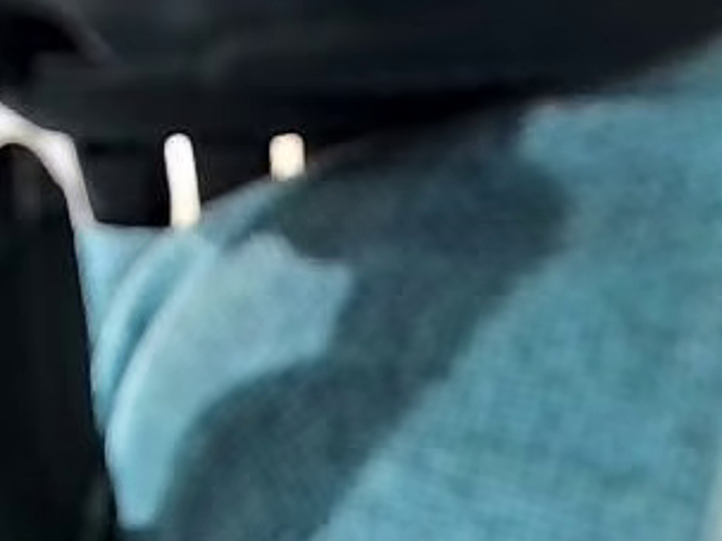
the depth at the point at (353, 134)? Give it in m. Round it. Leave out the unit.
0.09
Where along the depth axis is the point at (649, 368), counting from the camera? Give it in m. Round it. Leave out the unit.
0.08
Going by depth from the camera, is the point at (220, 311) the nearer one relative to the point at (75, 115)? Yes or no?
no
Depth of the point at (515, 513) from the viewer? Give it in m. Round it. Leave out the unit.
0.08
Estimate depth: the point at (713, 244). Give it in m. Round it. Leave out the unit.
0.08
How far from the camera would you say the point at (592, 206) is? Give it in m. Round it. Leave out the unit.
0.09
